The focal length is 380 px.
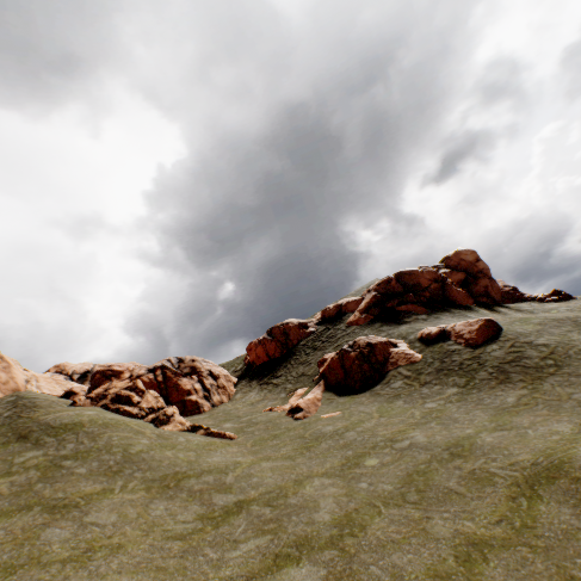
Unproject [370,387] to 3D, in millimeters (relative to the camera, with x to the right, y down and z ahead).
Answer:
(5221, 6468, 24738)

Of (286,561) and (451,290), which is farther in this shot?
(451,290)

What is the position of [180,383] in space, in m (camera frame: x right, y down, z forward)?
(-9.24, 7.98, 31.28)

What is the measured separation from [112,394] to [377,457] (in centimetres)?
1827

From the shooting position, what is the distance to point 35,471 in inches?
562

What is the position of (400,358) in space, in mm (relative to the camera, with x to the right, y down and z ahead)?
(7481, 4799, 26027)

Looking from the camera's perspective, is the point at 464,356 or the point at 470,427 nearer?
the point at 470,427

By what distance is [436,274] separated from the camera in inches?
1432

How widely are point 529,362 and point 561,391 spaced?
3527mm

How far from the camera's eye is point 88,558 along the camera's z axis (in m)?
9.38

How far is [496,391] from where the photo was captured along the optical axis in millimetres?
19102

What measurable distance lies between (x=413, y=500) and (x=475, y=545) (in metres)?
2.53

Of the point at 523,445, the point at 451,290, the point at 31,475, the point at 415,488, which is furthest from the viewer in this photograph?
the point at 451,290

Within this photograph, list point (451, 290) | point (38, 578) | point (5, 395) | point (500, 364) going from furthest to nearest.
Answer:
point (451, 290), point (5, 395), point (500, 364), point (38, 578)

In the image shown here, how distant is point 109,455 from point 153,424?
631 cm

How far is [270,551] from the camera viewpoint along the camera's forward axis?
9772 millimetres

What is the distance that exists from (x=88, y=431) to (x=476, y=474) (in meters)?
17.1

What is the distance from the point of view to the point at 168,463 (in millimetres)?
15630

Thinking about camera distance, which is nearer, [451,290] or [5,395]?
[5,395]

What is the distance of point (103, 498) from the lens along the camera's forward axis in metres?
12.7

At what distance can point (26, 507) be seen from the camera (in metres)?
11.9

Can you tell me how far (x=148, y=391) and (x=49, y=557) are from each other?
55.5 ft

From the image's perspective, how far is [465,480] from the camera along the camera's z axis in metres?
11.9
